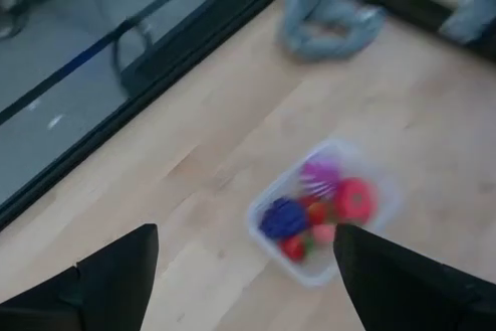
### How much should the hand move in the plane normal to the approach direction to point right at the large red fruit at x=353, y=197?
15.2 cm to the right, then 9.5 cm down

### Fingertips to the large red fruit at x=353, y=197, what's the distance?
32.3 cm

